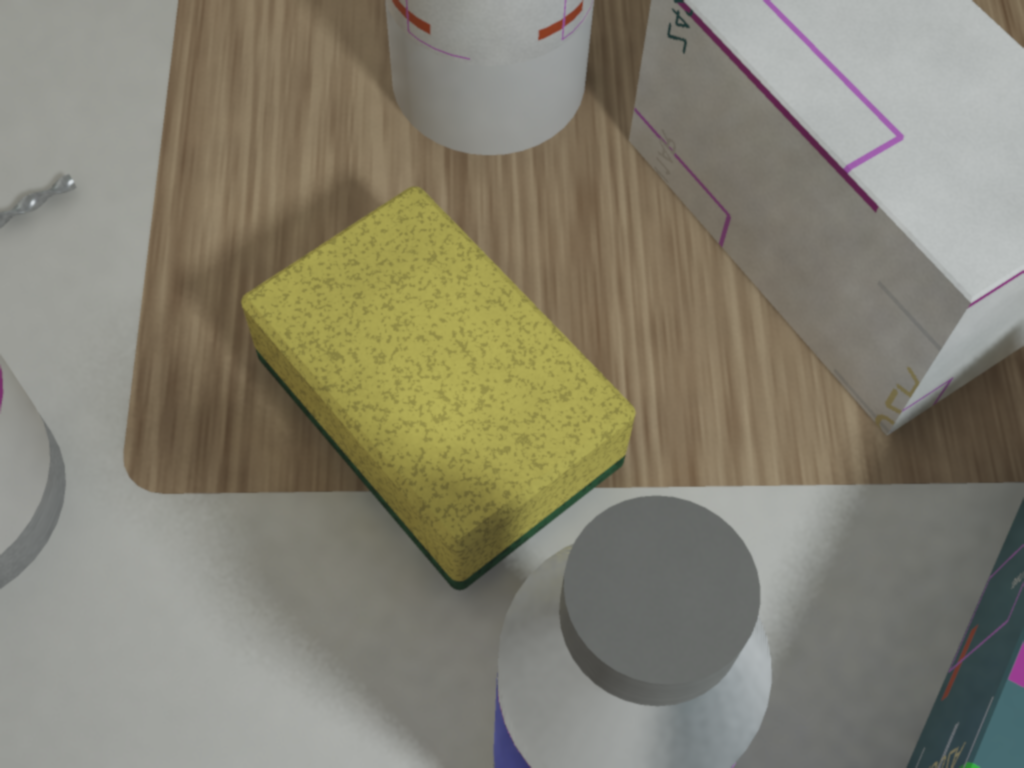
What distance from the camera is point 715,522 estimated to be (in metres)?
0.208

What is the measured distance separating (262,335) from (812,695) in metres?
0.165

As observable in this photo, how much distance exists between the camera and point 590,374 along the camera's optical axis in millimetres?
331

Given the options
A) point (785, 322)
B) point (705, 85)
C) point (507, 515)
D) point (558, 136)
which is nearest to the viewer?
point (507, 515)

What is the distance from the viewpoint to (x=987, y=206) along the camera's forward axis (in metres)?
0.309

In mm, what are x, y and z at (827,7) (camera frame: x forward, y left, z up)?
(336, -80, 95)

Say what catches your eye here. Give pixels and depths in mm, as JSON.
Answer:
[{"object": "bottle", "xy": [635, 646], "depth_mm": 198}]

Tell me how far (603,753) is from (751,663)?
2.9 cm

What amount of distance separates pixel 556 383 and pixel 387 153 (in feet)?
0.361

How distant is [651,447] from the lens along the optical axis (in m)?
0.357

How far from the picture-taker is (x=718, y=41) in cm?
33.3

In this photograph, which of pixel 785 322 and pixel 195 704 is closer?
pixel 195 704

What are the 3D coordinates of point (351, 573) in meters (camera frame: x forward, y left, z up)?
(0.339, 0.041, -0.048)

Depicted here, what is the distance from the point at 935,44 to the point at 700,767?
0.198 metres

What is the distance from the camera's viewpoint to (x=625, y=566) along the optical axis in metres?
0.204

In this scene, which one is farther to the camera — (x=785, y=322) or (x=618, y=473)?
(x=785, y=322)

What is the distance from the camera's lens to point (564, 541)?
0.345 m

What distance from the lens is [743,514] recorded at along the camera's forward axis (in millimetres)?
349
